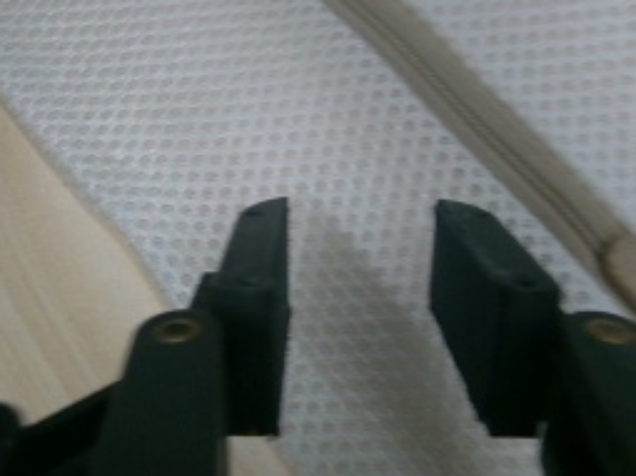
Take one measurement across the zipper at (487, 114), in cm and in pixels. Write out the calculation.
Physical size ~ 1.4 cm
Edge pixels: (462, 141), (502, 100)
Size in the image = sqrt((502 - 462)**2 + (141 - 100)**2) = 57 px
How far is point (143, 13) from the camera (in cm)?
13.9
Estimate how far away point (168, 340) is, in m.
0.07
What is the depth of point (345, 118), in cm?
12.7
